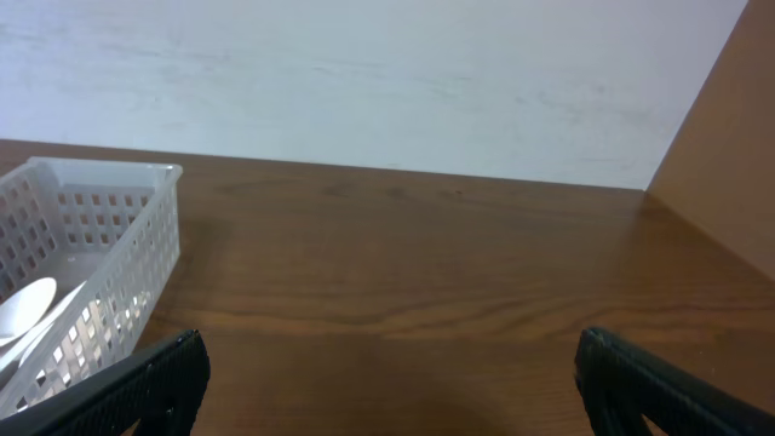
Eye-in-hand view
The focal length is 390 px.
Relative to my fingers, the white spoon at (22,309) is on my left.
Relative to my fingers, the white basket at (87,210) is on my left.
Ignoring sideways offset, the white basket at (87,210) is ahead of the fingertips along the approach axis by 25 cm.
Moving straight along its axis, the tool tip reaches the level of the white spoon at (22,309) after 16 cm.
